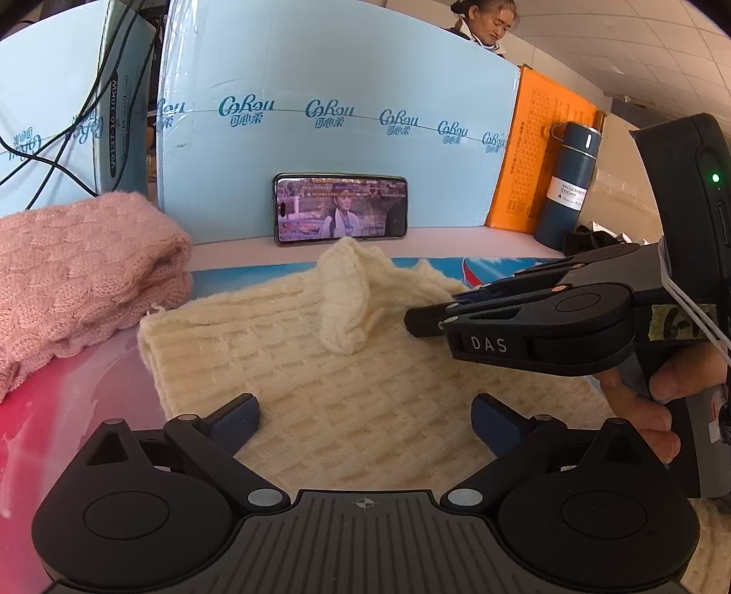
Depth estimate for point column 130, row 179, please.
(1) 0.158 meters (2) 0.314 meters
2

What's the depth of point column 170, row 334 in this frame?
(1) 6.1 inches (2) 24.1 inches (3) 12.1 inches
1

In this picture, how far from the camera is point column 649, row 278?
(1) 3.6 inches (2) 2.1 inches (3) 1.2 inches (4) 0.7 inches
1

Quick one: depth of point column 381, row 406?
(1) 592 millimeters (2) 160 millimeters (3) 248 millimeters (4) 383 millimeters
2

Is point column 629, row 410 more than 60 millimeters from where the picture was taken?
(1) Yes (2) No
1

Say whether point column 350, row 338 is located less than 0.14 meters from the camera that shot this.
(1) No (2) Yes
1

